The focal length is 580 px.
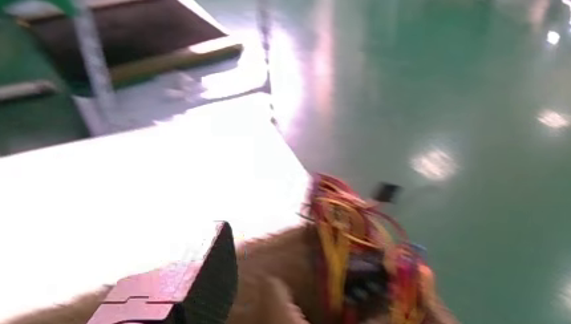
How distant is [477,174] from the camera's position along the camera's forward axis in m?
2.12

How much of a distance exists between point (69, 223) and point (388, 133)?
1639 millimetres

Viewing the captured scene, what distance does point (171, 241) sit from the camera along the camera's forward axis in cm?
89.1

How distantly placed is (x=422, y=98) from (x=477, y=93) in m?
0.27

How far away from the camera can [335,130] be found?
2404 mm

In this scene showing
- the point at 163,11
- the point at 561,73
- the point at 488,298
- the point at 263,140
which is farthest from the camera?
the point at 561,73

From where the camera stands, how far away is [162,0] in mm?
2169

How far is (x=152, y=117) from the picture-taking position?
5.662 feet

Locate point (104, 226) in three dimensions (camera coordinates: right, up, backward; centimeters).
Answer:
(-26.7, -9.9, -92.6)

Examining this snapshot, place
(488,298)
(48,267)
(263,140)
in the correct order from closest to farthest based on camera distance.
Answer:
(48,267) < (263,140) < (488,298)

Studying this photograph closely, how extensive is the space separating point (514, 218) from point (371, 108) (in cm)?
86.4

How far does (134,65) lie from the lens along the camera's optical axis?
1.78m

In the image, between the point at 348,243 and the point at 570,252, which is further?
the point at 570,252

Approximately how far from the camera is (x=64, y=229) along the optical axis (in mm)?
927

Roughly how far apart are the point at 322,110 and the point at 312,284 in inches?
81.79

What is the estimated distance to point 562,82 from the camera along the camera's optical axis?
2.65 meters

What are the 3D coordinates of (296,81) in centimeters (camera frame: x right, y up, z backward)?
(6.3, 36.8, -274.4)

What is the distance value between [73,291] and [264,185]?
33.1 centimetres

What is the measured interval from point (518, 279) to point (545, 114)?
104.1 centimetres

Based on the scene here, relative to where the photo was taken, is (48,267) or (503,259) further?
(503,259)

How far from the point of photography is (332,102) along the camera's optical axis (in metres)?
2.59

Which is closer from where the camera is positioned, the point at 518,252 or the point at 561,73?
the point at 518,252

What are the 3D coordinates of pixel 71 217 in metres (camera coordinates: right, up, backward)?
(-0.322, -0.087, -0.950)
